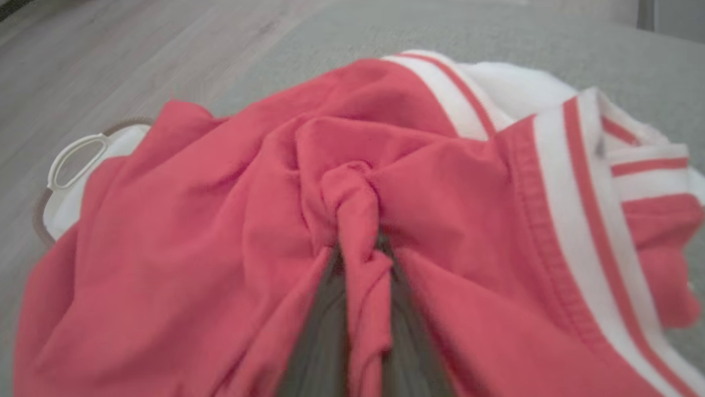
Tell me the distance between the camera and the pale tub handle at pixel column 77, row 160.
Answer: 53.2 centimeters
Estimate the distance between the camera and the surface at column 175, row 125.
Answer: 15.1 centimeters
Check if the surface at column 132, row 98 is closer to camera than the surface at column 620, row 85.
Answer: No
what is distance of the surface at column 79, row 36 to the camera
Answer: 102.1 centimeters
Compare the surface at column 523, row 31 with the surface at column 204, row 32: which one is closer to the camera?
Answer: The surface at column 523, row 31
